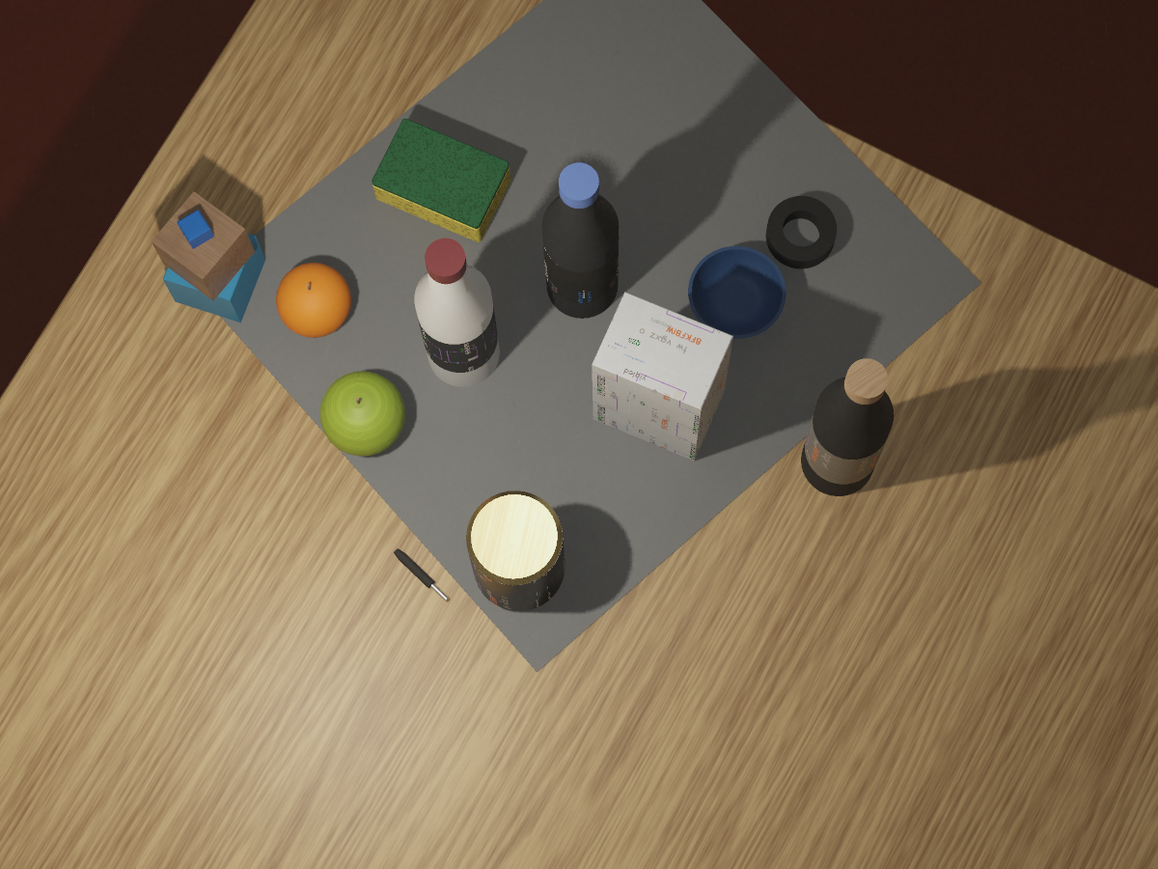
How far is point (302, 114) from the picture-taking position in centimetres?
202.4

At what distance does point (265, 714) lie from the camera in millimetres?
1886

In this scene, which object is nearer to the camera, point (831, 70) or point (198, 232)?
point (198, 232)

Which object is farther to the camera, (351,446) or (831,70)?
(831,70)

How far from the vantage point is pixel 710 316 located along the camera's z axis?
1962 mm

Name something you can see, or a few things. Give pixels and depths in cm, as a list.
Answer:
- box (660, 376): 179.7 cm
- bottle (581, 245): 182.1 cm

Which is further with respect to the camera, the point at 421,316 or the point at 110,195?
the point at 110,195

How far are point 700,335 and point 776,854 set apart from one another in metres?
0.411

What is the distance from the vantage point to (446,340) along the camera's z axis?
1.837 metres

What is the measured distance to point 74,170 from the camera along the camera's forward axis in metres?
3.024

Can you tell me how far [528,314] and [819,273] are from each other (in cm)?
24.6

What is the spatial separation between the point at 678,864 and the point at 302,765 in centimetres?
30.7

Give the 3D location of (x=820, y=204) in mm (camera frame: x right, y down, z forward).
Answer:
(202, -192, 1975)

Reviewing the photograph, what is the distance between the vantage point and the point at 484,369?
1.932m

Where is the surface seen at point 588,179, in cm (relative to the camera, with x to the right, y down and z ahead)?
(0.7, -18.9, 175.6)

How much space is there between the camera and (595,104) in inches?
79.59

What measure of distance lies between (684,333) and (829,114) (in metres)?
1.293

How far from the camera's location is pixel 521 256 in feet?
6.515
